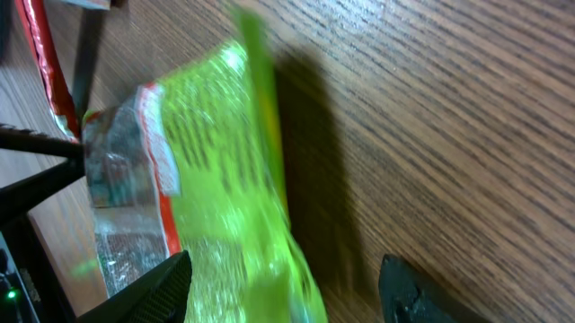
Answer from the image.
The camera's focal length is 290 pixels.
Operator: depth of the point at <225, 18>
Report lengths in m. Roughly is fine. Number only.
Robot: 0.12
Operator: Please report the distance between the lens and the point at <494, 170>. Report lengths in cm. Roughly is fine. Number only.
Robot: 8
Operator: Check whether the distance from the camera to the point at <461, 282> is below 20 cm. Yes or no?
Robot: Yes.
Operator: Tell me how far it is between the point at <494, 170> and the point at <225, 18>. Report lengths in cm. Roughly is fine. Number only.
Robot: 11
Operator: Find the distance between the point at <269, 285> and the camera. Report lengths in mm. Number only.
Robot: 106
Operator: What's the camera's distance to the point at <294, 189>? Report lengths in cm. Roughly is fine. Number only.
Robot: 12
